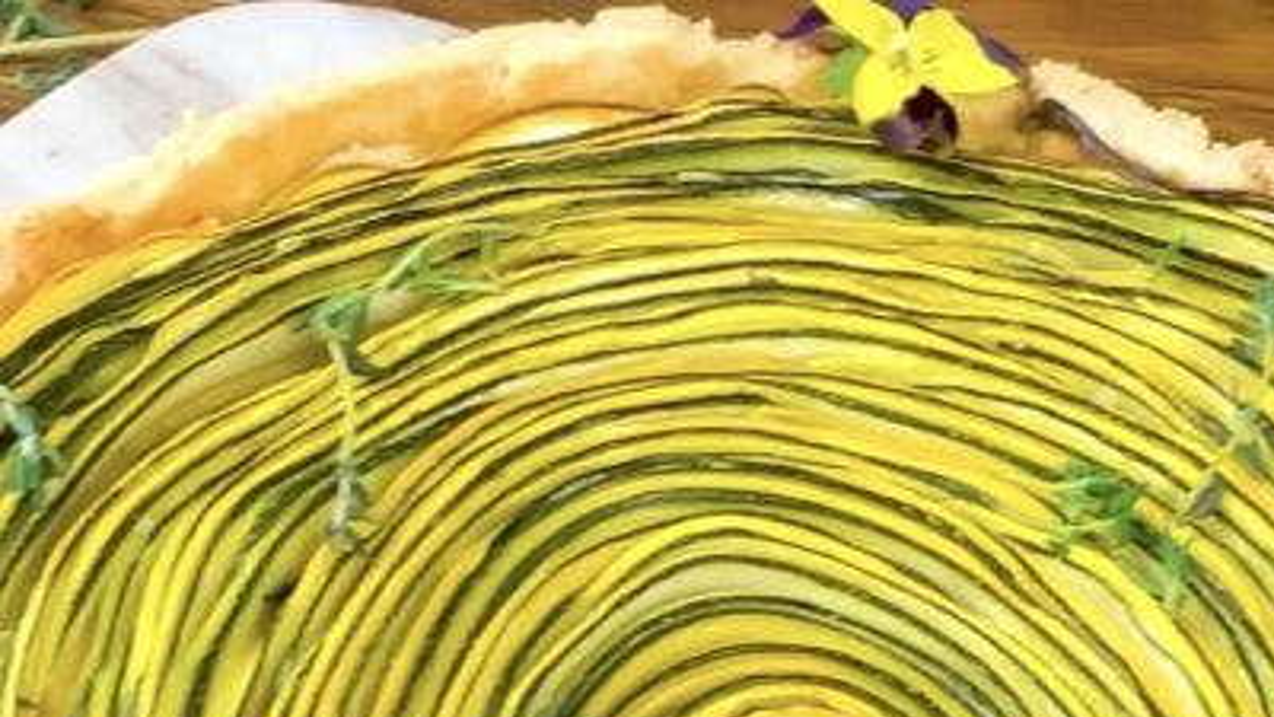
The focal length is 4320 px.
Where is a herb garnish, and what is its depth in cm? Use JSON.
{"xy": [358, 368], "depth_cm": 62.3}
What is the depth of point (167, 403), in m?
0.621
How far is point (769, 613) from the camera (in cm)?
62.4
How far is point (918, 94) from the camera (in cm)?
64.5
